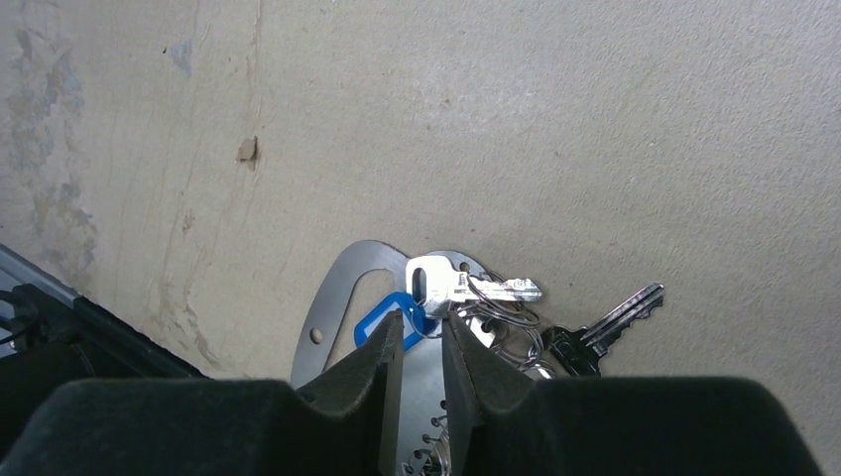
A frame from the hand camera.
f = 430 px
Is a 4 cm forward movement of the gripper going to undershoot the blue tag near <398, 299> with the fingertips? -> nope
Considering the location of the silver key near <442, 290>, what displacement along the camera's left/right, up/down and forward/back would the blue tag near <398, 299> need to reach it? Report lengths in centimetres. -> right 1.8 cm, then up 0.5 cm, then back 1.1 cm
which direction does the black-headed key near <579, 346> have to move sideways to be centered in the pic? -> left
